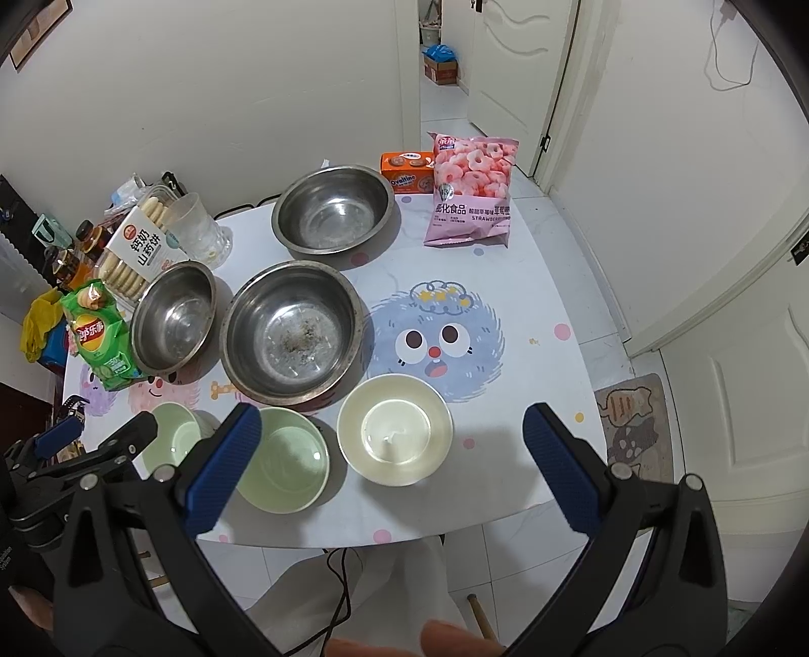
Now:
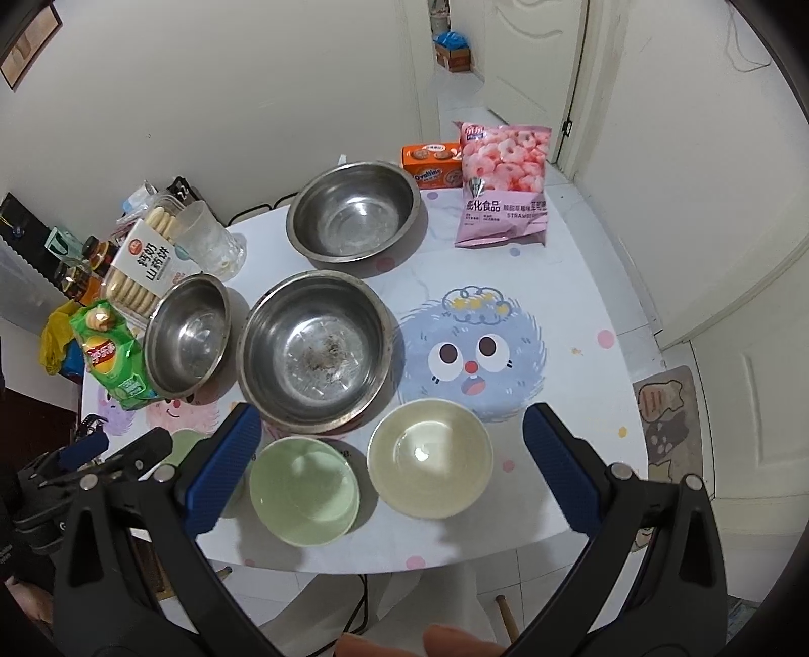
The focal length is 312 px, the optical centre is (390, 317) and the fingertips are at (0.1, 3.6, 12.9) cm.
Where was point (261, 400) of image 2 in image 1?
[241, 375]
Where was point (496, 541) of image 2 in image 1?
[459, 517]
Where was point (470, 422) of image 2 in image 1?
[435, 401]
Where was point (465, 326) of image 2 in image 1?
[430, 315]
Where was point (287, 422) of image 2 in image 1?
[265, 395]
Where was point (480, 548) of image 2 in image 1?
[443, 523]
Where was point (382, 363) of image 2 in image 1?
[352, 346]
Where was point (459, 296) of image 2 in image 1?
[425, 289]
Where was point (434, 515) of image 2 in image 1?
[398, 483]
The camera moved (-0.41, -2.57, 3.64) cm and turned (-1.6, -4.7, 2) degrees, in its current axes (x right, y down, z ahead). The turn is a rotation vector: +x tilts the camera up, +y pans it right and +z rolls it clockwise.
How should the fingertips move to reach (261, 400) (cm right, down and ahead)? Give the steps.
In image 1: (241, 375)
Lens distortion: small
Without the rotation = (241, 375) rotated by (1.6, 4.7, -2) degrees = (274, 369)
Disparity in y = 369 − 400 = -31 px
Pixels from centre = 369 − 317 = 52 px
Depth = (focal length × move down − pixels from centre × move ahead) / disparity = (312 × (-2.57) − 52 × 3.64) / (-31) = (-801.84 − 189.28) / (-31) = -991.12 / (-31) = 32.0 cm
Right of the camera ≈ -14.5 cm
Down from the camera ≈ 9.3 cm
From the fingertips = (right, down, depth) − fingertips = (-14.5, 9.3, 32.0) − (0.1, 3.6, 12.9) = (-14.6, 5.7, 19.1) cm
Would the fingertips close on that exact spot? no
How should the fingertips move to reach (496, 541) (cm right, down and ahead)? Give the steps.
In image 1: (459, 517)
Lens distortion: too large to triangulate
Depth ≈ 25.4 cm
Right of the camera ≈ 11.4 cm
Down from the camera ≈ 23.9 cm
From the fingertips = (right, down, depth) − fingertips = (11.4, 23.9, 25.4) − (0.1, 3.6, 12.9) = (11.3, 20.3, 12.5) cm
Would the fingertips close on that exact spot? no
